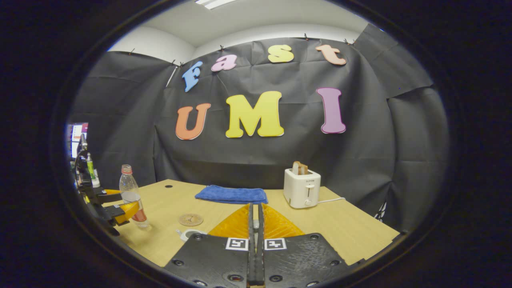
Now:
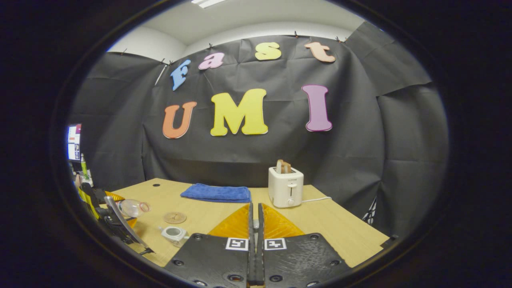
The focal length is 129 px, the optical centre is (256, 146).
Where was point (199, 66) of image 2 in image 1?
[212, 68]
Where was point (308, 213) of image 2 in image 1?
[324, 213]
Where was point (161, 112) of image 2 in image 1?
[174, 113]
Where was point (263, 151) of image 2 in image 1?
[279, 152]
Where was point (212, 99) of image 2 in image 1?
[227, 101]
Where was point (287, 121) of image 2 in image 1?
[303, 123]
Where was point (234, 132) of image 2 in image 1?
[250, 134]
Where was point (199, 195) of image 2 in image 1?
[214, 196]
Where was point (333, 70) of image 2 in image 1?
[344, 72]
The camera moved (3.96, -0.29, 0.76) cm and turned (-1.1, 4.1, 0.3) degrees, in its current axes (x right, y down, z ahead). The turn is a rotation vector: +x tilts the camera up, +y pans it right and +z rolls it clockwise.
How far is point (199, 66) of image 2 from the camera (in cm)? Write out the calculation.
Match in image 1: (212, 68)
Lens distortion: too large to triangulate
Depth ≈ 85.3 cm
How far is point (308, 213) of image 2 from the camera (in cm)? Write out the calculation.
Match in image 1: (324, 213)
Lens distortion: too large to triangulate
Depth ≈ 39.2 cm
